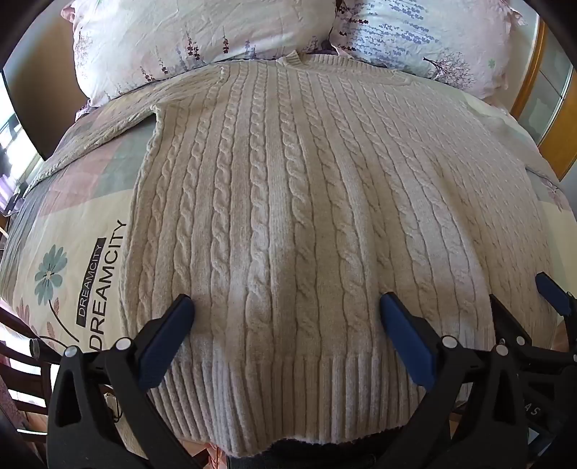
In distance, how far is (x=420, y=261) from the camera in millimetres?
114

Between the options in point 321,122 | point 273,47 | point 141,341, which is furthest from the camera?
point 273,47

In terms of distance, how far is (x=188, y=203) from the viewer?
0.428ft

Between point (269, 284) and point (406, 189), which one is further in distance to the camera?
point (406, 189)

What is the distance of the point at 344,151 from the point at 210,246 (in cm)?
12.0

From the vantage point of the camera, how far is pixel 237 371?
8.6 cm

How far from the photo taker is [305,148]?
15.6 centimetres

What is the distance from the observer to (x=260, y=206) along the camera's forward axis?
0.426 feet

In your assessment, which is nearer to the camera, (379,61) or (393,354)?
(393,354)

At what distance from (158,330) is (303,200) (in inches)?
4.08

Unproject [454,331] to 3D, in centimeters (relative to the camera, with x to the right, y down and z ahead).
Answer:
(9.7, 5.4, 9.2)

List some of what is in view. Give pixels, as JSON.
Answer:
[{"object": "cream cable-knit sweater", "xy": [288, 188]}, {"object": "bed sheet", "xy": [72, 224]}]

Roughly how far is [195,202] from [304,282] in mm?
83

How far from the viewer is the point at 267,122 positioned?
0.579ft

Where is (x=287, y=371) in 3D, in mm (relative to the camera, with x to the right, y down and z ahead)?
(1, 62, 89)

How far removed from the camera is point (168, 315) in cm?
8.2

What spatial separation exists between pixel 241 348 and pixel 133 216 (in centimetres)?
10.6

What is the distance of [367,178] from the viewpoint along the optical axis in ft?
0.47
